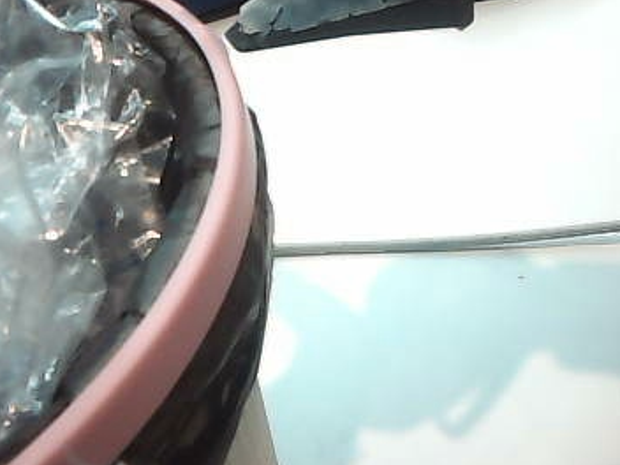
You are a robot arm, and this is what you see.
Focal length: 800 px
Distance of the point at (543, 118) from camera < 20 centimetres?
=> Nope.
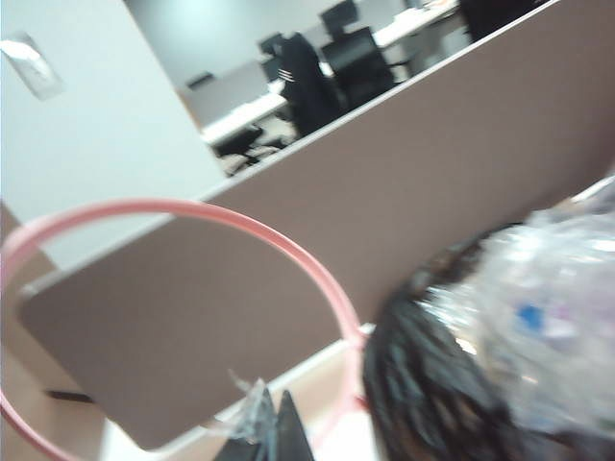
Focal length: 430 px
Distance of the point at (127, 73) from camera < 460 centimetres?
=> Yep.
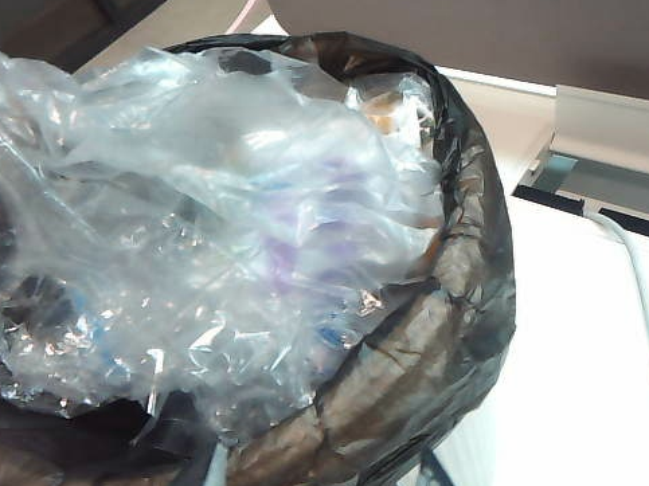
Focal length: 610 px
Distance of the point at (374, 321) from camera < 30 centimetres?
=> Yep.
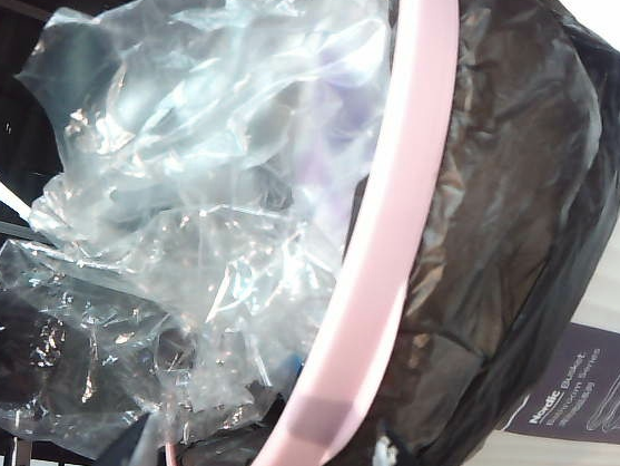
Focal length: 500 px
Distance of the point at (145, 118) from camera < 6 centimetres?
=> Nope.
